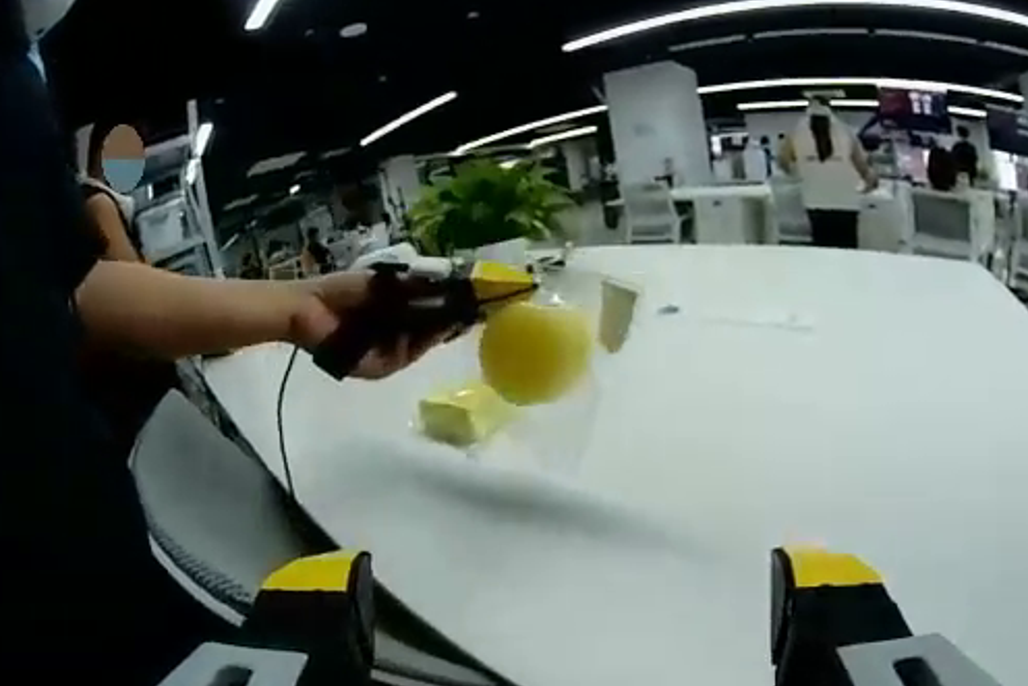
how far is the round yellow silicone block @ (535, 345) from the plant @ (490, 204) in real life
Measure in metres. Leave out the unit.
0.690

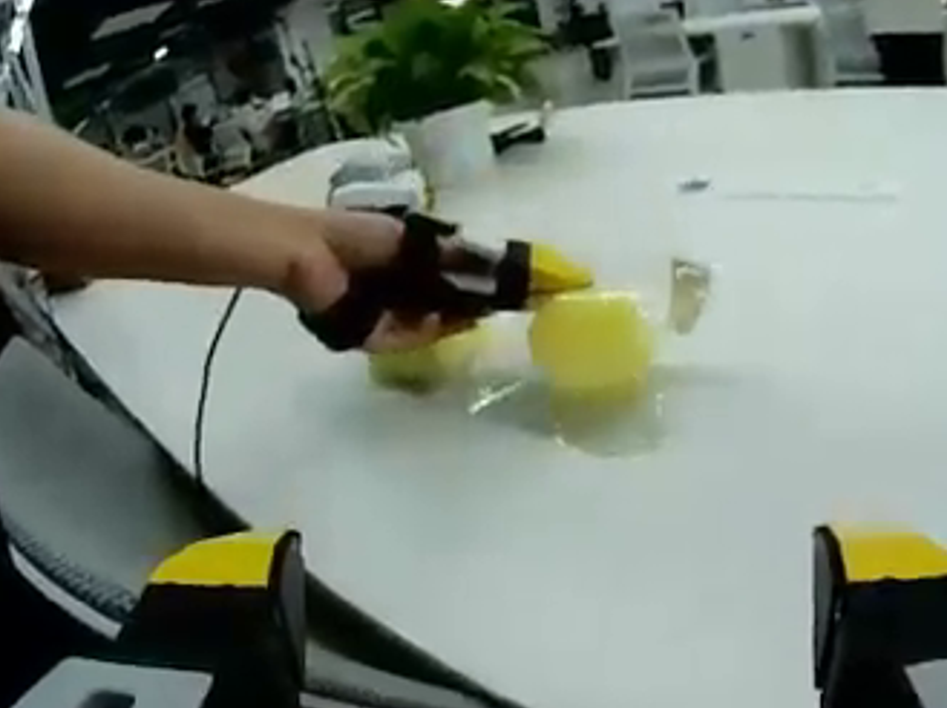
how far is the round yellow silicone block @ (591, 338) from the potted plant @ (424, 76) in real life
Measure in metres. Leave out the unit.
0.674

